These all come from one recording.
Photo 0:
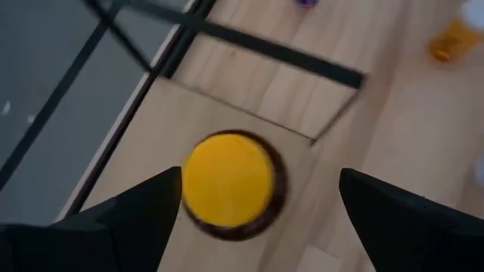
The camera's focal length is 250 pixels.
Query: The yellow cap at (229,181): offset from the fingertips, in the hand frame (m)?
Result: The move is 0.017 metres left, 0.007 metres down and 0.011 metres forward.
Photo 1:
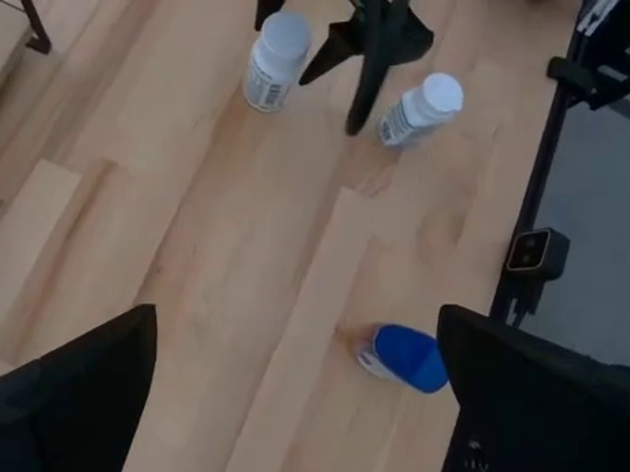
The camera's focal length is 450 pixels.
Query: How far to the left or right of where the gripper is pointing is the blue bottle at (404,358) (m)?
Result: For the blue bottle at (404,358): 0.102 metres right.
